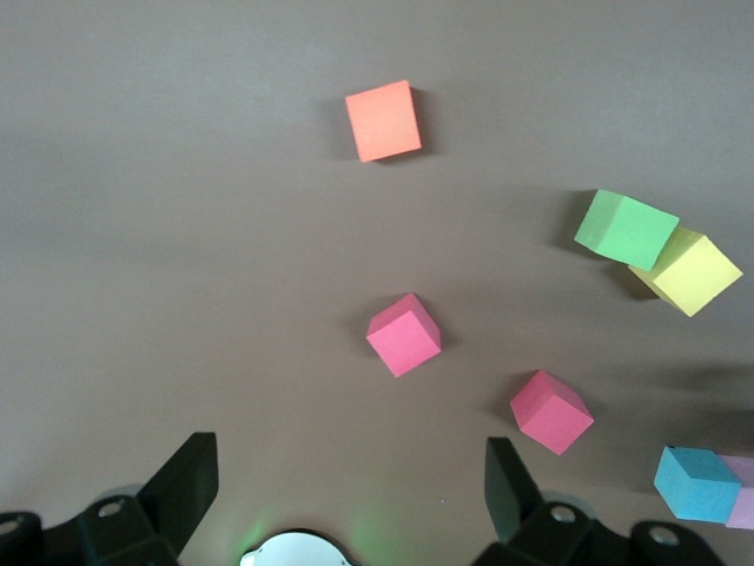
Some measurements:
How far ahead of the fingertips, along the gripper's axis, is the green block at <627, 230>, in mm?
291 mm
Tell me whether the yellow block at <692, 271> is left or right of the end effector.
right
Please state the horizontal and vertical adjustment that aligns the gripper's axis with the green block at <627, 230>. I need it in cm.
25.2 cm to the right, then 9.4 cm up
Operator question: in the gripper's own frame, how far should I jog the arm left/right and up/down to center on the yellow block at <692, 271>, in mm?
321 mm to the right, then 53 mm up
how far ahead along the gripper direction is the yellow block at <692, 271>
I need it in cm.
29.5 cm
